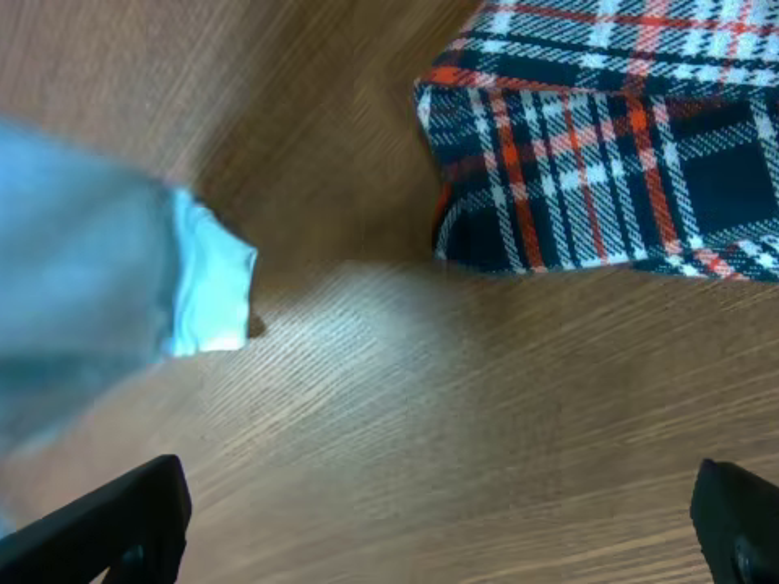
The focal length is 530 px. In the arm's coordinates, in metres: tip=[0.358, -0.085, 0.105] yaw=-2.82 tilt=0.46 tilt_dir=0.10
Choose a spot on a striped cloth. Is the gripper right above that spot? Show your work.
Striped cloth: at (705, 138)
Going straight down, the gripper lands at: (592, 295)
Error right in the image ≈ 0.030 m
Error up in the image ≈ 0.058 m
Image right, in the arm's axes = (cos(yaw), sin(yaw)) = (cos(-2.82), sin(-2.82)) = (-0.949, -0.316)
Image up, in the arm's axes = (-sin(yaw), cos(yaw)) = (0.316, -0.949)
Move = error right × image right + error up × image up = 0.030 × (-0.949, -0.316) + 0.058 × (0.316, -0.949) = (-0.010, -0.065) m
Target = tip + move = (0.358, -0.085) + (-0.010, -0.065) = (0.348, -0.150) m
Distance to move = √((-0.010)² + (-0.065)²) = 0.066 m
Lined up (within 0.02 m)? 0.066 ≥ 0.02, so no
